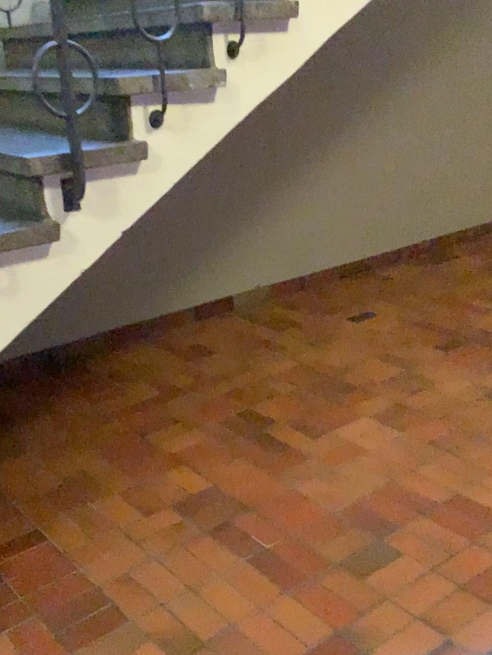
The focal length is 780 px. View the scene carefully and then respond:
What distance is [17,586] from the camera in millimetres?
2346

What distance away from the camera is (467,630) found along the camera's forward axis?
2.14 metres

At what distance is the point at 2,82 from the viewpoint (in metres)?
2.81

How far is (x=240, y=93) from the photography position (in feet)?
7.55

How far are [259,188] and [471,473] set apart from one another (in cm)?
239

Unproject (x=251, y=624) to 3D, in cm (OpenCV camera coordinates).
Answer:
(2, 83, 218)

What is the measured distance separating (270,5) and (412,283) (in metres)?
2.93

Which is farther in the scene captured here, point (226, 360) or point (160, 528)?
point (226, 360)

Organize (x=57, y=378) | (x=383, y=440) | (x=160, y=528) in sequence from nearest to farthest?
(x=160, y=528)
(x=383, y=440)
(x=57, y=378)

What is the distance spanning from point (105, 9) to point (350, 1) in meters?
0.93

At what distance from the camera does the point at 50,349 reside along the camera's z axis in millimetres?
4099

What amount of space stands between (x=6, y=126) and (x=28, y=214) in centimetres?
55

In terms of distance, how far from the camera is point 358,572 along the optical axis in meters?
2.37

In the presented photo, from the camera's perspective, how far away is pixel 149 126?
2149 millimetres

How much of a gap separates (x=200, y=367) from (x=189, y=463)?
91 centimetres

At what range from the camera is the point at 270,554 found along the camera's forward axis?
247 centimetres

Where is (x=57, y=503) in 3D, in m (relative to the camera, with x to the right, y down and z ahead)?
(-0.67, 0.63, 2.77)

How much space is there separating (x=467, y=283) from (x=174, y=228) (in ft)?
6.21

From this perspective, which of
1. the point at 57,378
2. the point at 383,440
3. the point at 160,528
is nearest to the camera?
the point at 160,528

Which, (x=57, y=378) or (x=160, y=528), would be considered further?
(x=57, y=378)

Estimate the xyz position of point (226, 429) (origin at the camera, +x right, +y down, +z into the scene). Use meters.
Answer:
(-0.08, 0.43, 3.25)

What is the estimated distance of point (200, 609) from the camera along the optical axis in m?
2.24
